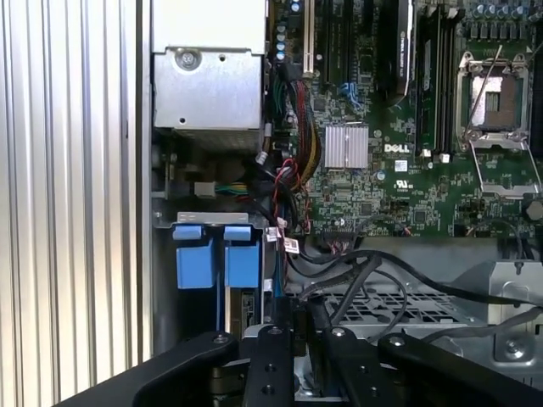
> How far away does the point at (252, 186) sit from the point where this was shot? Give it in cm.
Maybe 29.3 cm.
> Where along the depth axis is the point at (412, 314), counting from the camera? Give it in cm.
I'd estimate 29.7 cm.
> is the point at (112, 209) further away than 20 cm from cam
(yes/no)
Yes.
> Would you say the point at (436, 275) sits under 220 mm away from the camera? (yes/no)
No.
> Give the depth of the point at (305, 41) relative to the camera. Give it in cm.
Looks like 32.9 cm.
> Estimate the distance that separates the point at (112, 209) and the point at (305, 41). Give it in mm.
That's roughly 266 mm.
